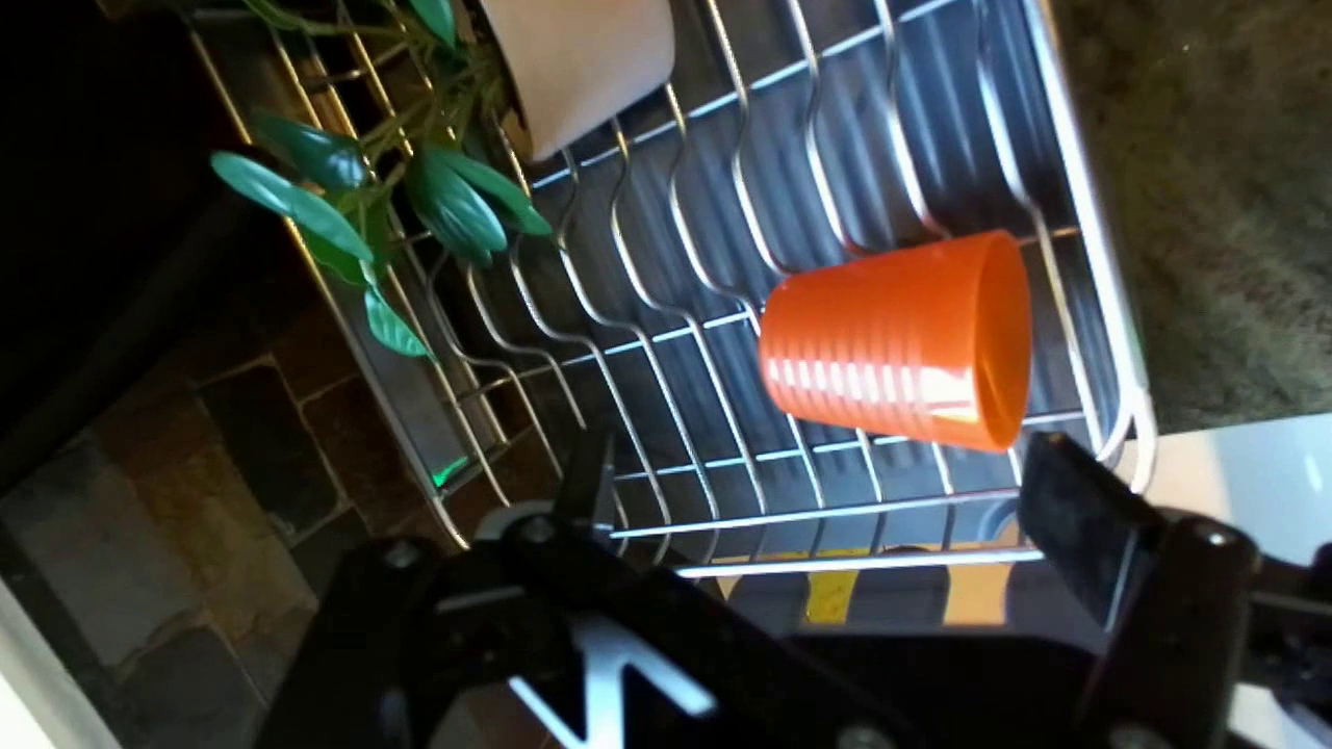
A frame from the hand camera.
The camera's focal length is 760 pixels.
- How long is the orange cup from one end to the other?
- 9.6 cm
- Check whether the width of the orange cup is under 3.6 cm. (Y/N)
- N
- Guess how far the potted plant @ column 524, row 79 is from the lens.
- 25.6 cm
